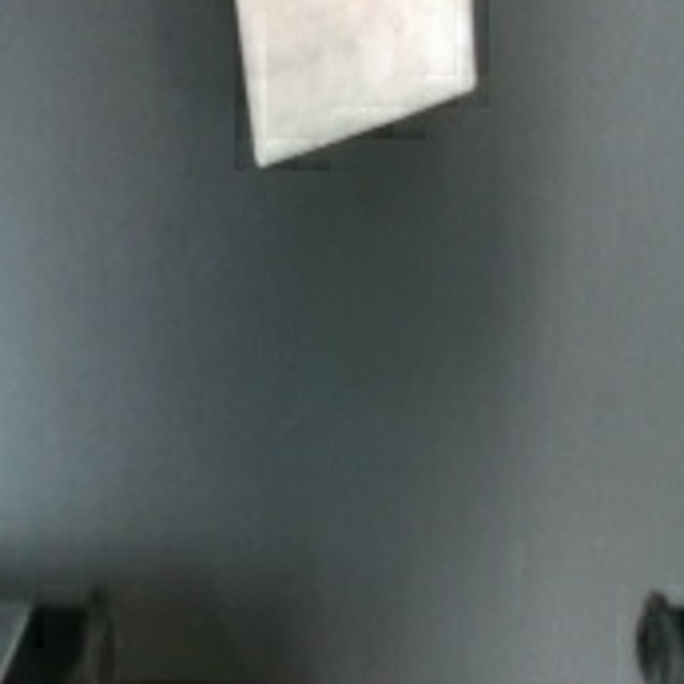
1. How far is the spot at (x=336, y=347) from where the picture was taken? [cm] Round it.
12 cm
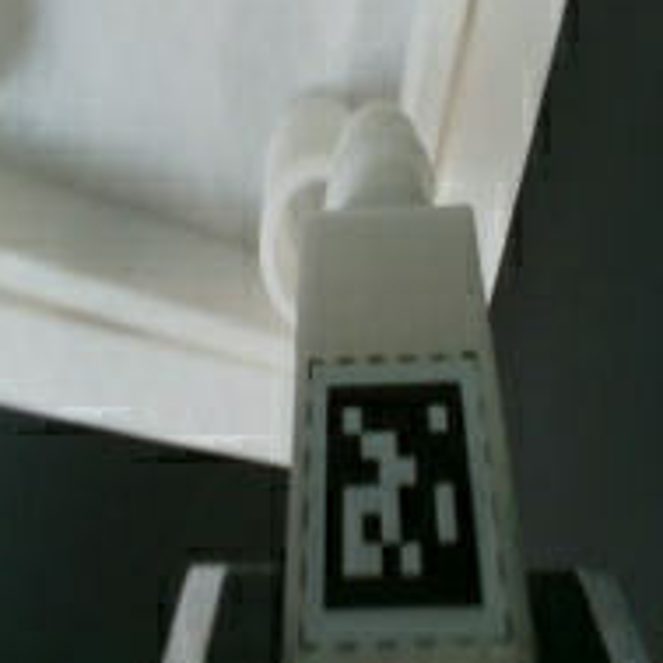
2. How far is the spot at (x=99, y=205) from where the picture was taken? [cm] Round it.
17 cm
